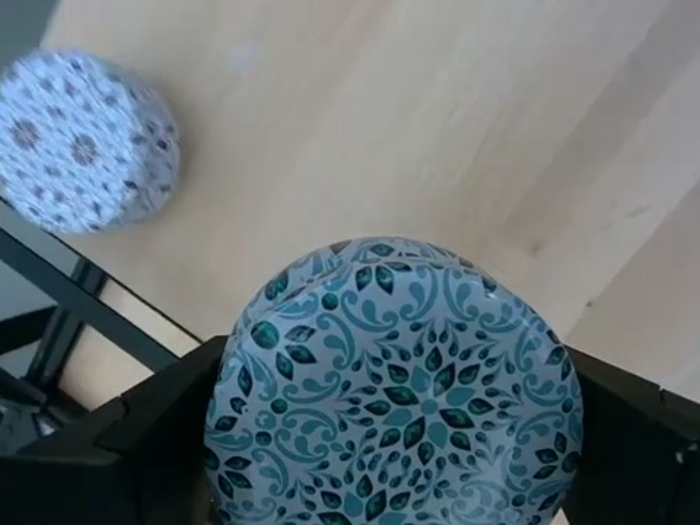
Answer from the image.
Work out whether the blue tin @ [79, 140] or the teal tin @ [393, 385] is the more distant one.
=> The blue tin.
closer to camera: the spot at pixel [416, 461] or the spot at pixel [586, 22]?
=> The spot at pixel [416, 461].
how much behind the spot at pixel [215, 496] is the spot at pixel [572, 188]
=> 0.227 m.
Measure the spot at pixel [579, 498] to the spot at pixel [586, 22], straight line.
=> 0.290 m.
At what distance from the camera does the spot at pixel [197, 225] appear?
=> 0.190 m.
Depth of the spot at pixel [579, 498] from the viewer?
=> 0.081 m.
